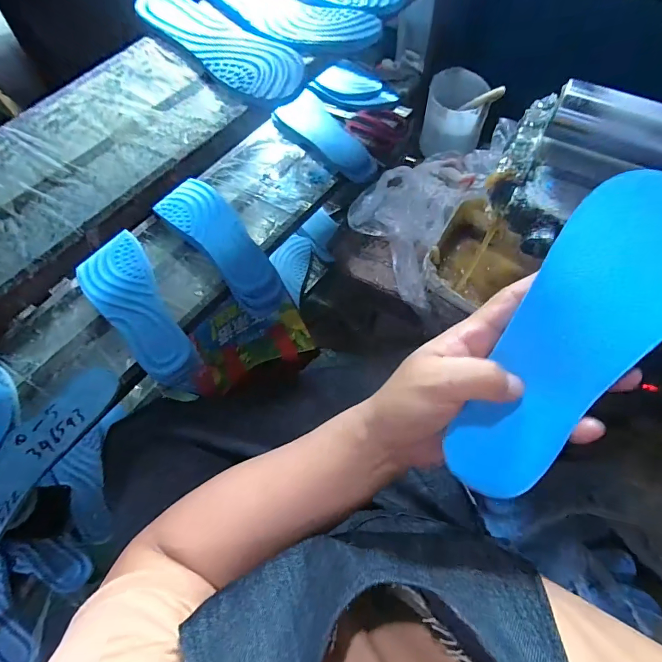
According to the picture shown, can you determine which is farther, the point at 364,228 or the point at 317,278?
the point at 317,278

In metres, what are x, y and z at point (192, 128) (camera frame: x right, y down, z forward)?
(-0.141, -0.208, 0.395)

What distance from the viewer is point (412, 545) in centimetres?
25.2

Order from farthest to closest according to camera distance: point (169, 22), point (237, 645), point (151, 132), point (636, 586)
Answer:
point (636, 586) → point (169, 22) → point (151, 132) → point (237, 645)

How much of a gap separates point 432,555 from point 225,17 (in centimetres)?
60.9

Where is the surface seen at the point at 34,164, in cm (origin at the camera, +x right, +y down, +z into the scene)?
(-29.2, -16.4, 38.3)

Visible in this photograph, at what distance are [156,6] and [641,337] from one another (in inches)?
23.61

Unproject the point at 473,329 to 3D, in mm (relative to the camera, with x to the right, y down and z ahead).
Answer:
(94, -1, 240)

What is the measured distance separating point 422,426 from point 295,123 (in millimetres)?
586

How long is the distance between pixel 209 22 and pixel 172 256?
29.2 centimetres

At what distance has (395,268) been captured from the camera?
506 mm

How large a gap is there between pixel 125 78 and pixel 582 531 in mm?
951

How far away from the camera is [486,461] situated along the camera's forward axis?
232 millimetres

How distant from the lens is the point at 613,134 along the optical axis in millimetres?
279

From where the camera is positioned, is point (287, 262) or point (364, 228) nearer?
point (364, 228)

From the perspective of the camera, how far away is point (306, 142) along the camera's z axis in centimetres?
63.6

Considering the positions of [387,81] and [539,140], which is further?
[387,81]

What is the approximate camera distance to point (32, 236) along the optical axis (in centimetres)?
34.7

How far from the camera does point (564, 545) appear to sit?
62.8 cm

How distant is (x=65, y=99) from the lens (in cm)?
42.2

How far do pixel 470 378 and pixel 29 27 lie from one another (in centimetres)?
100.1

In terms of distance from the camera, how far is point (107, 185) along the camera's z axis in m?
0.367

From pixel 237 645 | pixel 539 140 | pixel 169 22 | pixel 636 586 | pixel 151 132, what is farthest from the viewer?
pixel 636 586
